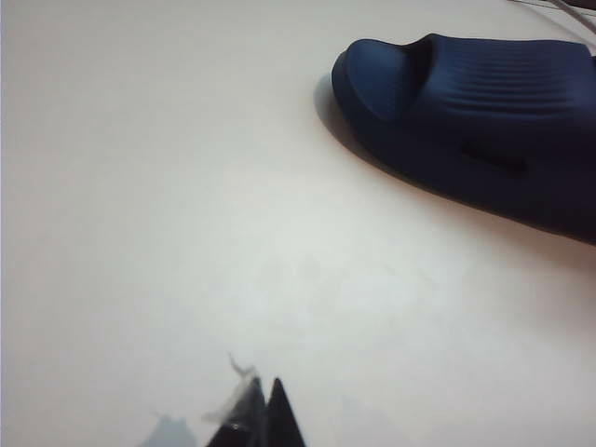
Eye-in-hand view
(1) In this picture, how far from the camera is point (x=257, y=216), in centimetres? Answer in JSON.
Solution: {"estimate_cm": 22.1}
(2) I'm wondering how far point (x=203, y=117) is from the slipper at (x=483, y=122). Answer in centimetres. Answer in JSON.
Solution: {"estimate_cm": 16.4}
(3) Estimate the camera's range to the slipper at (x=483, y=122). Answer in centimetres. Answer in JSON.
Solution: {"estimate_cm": 23.0}
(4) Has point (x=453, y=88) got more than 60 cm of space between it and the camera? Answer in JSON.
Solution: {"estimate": false}
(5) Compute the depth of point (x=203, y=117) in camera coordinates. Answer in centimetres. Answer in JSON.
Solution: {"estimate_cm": 26.4}
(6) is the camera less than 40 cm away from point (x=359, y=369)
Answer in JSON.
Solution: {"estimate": true}
